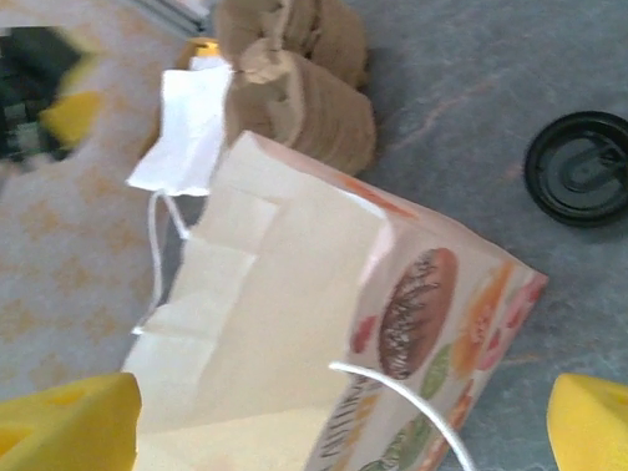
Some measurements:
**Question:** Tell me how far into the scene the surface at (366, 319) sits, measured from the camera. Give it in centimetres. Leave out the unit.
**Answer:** 22.2

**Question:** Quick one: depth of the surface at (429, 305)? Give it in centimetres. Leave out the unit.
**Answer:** 26.4

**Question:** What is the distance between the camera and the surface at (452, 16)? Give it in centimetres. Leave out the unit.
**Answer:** 52.0

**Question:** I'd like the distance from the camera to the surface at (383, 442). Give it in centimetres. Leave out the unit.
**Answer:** 28.6

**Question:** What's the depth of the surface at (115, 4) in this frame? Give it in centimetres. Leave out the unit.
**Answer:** 79.4

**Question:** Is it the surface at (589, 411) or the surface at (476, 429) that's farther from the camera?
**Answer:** surface at (476, 429)

